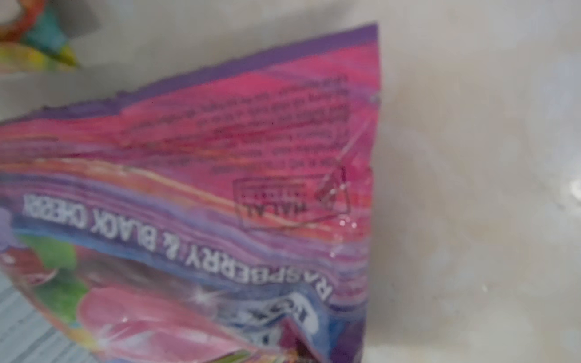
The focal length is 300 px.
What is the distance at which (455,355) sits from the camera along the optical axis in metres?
0.08

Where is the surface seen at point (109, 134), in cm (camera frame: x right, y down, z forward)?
(-3.6, -0.9, 6.7)

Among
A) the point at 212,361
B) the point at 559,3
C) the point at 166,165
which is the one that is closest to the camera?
the point at 559,3

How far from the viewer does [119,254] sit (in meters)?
0.07

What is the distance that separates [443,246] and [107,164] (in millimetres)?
74

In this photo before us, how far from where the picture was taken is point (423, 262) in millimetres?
69

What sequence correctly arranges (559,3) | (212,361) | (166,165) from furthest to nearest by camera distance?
(212,361), (166,165), (559,3)

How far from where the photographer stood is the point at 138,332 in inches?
3.30

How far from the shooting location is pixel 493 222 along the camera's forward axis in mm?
58

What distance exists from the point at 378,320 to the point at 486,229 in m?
0.04

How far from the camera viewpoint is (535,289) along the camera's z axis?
0.06 m

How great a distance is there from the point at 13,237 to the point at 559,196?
0.375 ft

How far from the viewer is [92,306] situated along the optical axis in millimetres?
81

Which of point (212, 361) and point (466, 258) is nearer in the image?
point (466, 258)

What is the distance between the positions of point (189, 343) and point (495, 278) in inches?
3.18

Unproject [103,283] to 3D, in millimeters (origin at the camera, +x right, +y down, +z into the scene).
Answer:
(-44, 23, 76)

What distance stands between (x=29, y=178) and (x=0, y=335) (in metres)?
0.18

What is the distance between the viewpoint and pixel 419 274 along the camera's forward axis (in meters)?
0.07

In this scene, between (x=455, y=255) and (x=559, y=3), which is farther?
(x=455, y=255)

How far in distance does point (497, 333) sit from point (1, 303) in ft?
0.84

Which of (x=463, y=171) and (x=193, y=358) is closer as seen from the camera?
(x=463, y=171)

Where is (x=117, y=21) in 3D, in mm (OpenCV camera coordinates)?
(-39, -34, 77)

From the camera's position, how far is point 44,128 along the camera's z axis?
2.71 inches
